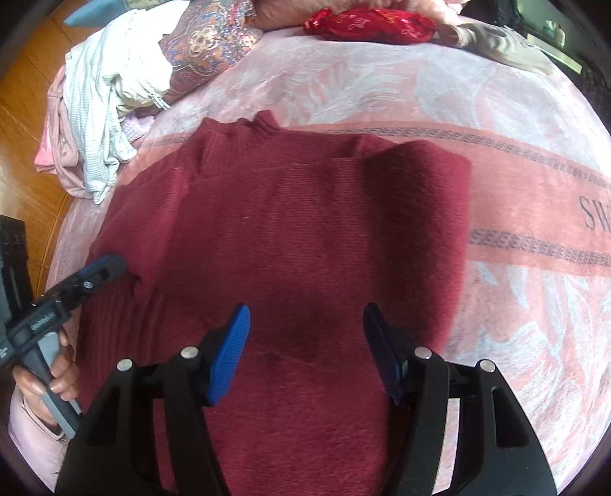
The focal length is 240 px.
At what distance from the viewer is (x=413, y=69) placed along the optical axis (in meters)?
0.233

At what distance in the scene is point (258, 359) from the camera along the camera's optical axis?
153 mm

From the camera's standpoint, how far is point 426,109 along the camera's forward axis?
199 mm

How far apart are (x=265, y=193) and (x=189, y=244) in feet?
0.299

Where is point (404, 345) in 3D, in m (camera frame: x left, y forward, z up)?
(-0.039, 0.081, -0.037)

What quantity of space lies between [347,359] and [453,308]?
0.240 feet

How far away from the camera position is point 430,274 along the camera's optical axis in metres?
0.123

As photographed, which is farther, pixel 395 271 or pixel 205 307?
pixel 205 307

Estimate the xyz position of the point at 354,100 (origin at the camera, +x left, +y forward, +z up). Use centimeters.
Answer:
(-5.8, 23.5, 17.9)

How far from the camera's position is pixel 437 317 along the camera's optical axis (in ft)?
0.382

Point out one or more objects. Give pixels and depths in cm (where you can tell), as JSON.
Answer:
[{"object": "pink patterned bedspread", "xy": [526, 305]}, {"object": "dark red knitted sweater", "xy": [316, 244], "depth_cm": 16.7}, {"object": "paisley fabric", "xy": [206, 41]}]

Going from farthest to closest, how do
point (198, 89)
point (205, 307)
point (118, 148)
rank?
point (198, 89) → point (118, 148) → point (205, 307)

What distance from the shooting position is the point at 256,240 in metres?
0.185

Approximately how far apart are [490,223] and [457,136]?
0.099 m

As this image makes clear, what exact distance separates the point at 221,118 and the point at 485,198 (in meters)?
0.350

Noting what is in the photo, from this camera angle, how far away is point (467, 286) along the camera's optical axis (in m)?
0.134

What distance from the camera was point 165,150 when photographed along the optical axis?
31.8 centimetres

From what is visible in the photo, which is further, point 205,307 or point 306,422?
point 205,307
